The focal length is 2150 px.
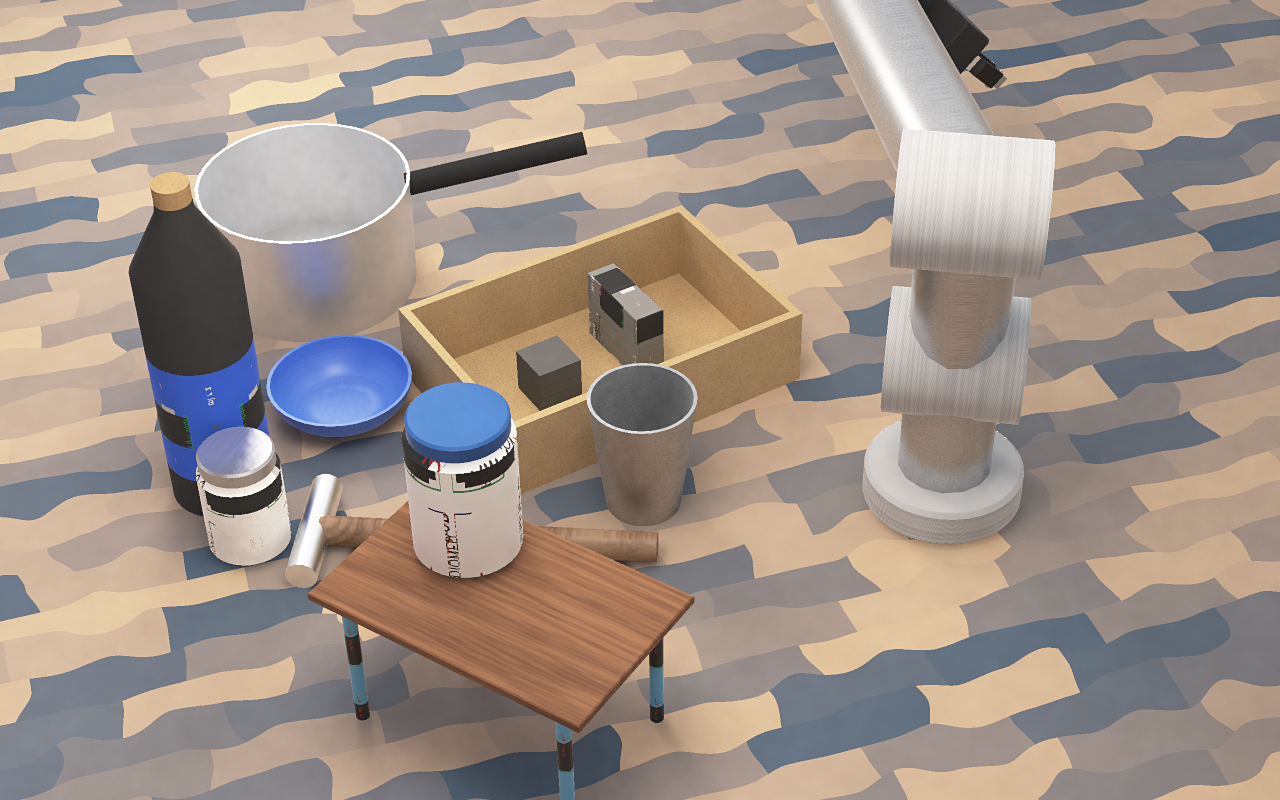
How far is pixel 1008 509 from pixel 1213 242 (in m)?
0.480

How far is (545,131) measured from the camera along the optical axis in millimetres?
2275

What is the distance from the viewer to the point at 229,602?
1.741 m

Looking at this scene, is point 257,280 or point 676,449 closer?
point 676,449

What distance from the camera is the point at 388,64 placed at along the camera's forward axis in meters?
2.385

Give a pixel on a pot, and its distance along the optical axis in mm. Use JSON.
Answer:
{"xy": [327, 201], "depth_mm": 2132}

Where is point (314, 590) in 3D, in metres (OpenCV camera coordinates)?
(-0.237, 0.139, 1.564)

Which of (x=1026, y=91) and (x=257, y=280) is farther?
(x=1026, y=91)

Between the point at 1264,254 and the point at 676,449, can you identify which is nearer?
the point at 676,449

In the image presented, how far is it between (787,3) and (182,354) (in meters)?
1.029

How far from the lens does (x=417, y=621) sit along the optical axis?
1538mm

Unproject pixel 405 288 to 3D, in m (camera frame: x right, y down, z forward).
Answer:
(-0.223, -0.106, 2.040)

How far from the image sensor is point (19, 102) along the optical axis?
2.333 metres

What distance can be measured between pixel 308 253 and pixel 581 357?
0.265 metres

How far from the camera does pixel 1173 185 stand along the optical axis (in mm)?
2182

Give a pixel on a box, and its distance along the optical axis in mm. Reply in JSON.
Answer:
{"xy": [624, 318], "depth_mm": 1922}

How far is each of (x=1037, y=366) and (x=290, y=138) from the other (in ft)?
2.452

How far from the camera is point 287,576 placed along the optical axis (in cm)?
174.6

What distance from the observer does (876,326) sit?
2.009m
